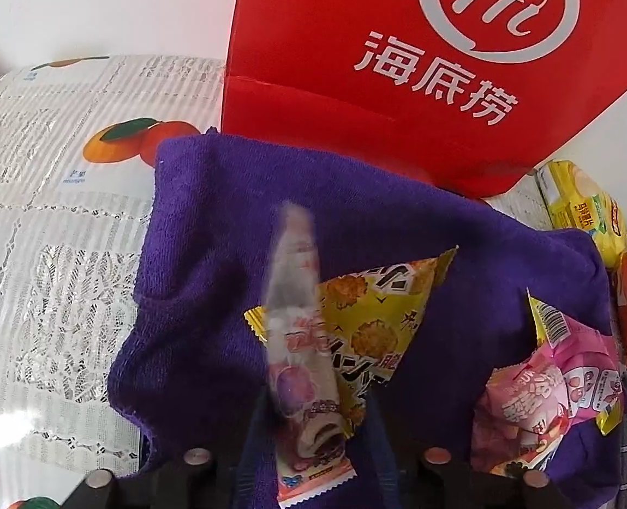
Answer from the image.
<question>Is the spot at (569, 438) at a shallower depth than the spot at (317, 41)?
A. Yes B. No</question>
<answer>B.</answer>
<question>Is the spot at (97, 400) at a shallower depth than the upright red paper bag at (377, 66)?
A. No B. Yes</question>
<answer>B.</answer>
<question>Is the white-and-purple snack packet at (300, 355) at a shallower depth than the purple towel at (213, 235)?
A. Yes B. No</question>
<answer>A.</answer>
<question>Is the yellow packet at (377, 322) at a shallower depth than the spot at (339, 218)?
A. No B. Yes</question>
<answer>B.</answer>
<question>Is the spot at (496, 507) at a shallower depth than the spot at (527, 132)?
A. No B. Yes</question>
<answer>B.</answer>
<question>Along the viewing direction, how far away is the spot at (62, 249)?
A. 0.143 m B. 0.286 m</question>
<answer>A.</answer>
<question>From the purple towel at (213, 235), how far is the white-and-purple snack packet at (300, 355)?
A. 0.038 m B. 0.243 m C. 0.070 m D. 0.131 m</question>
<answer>C.</answer>
